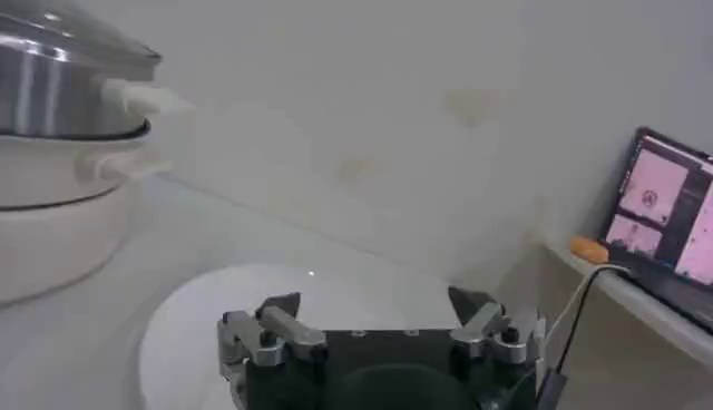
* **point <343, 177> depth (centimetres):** 66.4
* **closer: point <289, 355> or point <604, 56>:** point <289, 355>
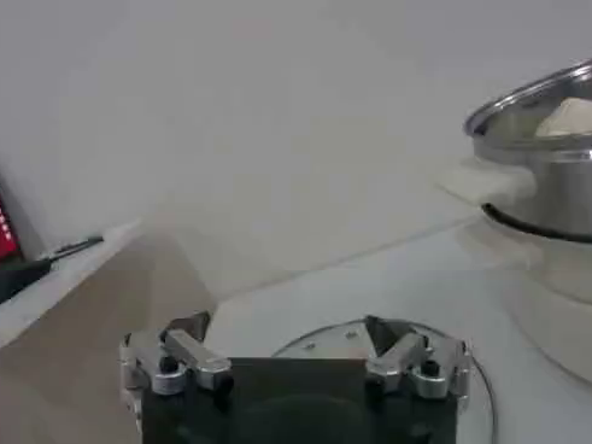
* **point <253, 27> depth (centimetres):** 61.6
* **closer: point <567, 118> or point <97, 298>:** point <567, 118>
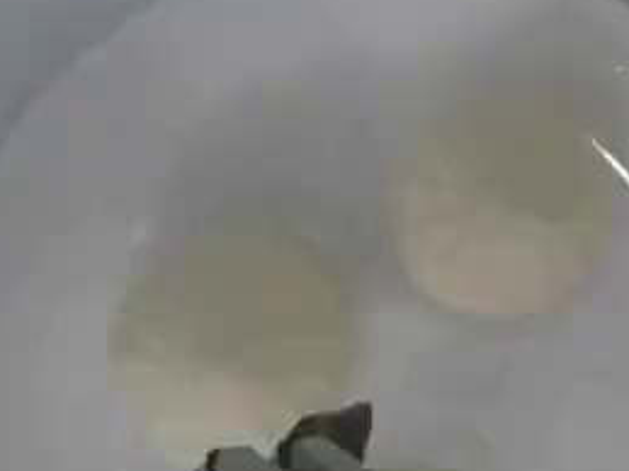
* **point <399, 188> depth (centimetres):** 28.7
